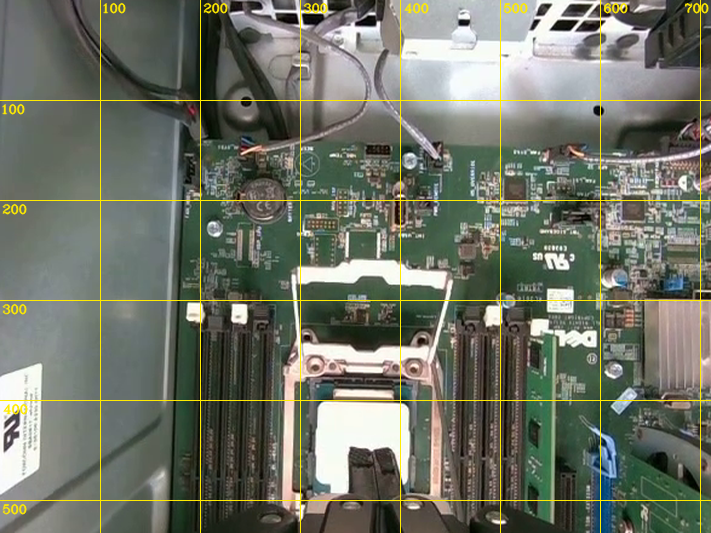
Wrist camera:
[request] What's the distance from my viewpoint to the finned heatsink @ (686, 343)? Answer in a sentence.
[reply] In camera coordinates, the finned heatsink @ (686, 343) has a depth of 22.1 cm.
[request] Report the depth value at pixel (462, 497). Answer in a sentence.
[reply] In camera coordinates, pixel (462, 497) has a depth of 22.7 cm.
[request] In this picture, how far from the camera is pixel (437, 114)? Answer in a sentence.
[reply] By my estimate, pixel (437, 114) is 25.2 cm from the camera.
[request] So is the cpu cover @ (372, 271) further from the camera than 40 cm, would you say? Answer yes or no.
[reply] No.
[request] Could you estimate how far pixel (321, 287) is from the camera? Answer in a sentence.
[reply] Looking through the camera, pixel (321, 287) is about 23.3 cm away.
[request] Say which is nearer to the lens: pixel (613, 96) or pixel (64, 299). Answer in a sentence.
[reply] In this photo, of pixel (613, 96) and pixel (64, 299), the one closer to the camera is pixel (64, 299).
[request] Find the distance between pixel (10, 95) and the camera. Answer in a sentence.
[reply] The camera depth at pixel (10, 95) is 11.7 cm.
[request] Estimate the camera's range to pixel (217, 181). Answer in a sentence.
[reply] The picture puts pixel (217, 181) at a depth of 23.5 cm.
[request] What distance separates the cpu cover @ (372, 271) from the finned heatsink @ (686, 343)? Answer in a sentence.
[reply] The distance of the cpu cover @ (372, 271) from the finned heatsink @ (686, 343) is about 15.5 cm.
